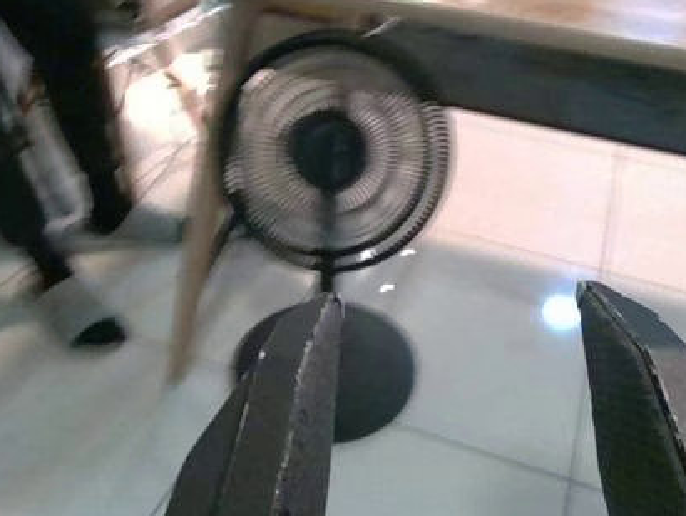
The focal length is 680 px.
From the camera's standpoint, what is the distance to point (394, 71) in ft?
2.84

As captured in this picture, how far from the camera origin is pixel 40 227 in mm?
1166

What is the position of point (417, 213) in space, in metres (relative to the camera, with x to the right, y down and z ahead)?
(0.101, -0.060, 0.916)

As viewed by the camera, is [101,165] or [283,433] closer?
[283,433]

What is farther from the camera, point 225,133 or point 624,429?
point 225,133

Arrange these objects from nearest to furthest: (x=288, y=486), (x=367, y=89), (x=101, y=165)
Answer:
(x=288, y=486) < (x=367, y=89) < (x=101, y=165)

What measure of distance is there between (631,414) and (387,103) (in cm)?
83.1

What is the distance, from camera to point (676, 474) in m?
0.07

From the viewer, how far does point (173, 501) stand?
77mm

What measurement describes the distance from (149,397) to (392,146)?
52.9 centimetres

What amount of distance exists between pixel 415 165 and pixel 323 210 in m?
0.14

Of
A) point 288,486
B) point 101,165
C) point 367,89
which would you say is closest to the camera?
point 288,486

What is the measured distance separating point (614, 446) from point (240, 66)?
886 mm

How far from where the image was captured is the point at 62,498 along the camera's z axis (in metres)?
0.94

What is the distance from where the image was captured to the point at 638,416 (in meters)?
0.08

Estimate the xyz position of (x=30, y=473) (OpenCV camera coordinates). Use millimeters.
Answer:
(-411, 284, 963)

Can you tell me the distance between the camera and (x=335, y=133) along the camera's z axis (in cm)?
89.8

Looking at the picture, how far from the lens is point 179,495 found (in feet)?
0.25

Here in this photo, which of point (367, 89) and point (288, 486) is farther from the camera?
point (367, 89)

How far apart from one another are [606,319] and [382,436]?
96.4 cm

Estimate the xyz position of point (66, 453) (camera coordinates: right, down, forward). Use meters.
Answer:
(-0.375, 0.265, 0.986)

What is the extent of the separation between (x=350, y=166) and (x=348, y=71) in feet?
0.41

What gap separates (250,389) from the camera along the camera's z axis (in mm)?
87
